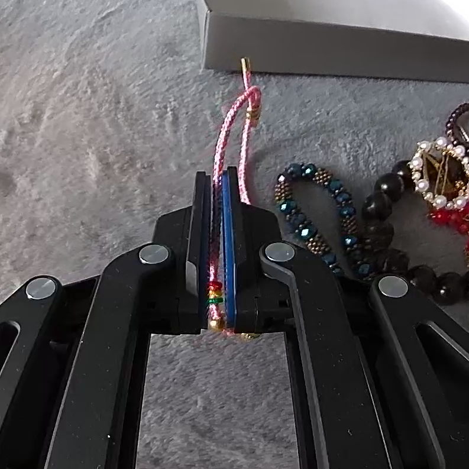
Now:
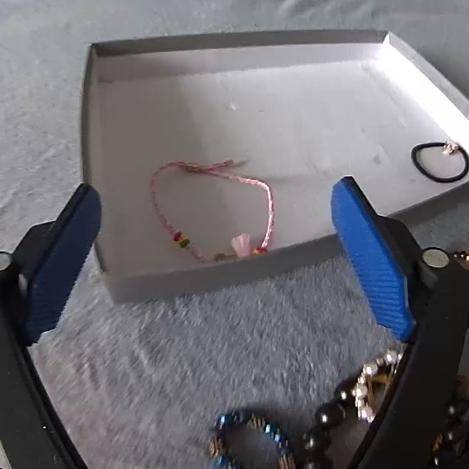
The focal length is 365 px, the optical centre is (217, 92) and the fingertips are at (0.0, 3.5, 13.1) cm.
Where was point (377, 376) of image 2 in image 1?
[431, 151]
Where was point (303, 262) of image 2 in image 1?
[364, 74]
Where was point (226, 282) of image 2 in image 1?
[300, 71]
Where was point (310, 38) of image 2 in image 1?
out of view
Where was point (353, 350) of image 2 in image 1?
[406, 145]
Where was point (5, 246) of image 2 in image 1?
[109, 33]
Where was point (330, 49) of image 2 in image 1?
out of view
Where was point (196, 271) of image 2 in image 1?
[284, 28]
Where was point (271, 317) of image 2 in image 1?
[337, 103]
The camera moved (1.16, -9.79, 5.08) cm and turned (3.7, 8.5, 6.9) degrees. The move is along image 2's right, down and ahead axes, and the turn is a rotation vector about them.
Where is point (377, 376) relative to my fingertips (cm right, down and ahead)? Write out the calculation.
Same point in image 1: (431, 151)
Lens distortion: too large to triangulate
Estimated depth ~ 11.5 cm
Right of the camera ~ 7.2 cm
Down from the camera ~ 12.7 cm
Offset = (right, down, depth) - fingertips = (7.2, 12.7, 11.5) - (0.0, 3.5, 13.1) = (7.2, 9.2, -1.6) cm
Between the fingers? no
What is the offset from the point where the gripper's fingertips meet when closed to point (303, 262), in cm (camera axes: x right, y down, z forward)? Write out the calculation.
Same point in image 1: (364, 74)
Lens distortion: too large to triangulate
Estimated depth ~ 16.9 cm
Right of the camera ~ 4.4 cm
Down from the camera ~ 8.7 cm
Offset = (right, down, depth) - fingertips = (4.4, 8.7, 16.9) - (0.0, 3.5, 13.1) = (4.4, 5.2, 3.8) cm
Between the fingers? no
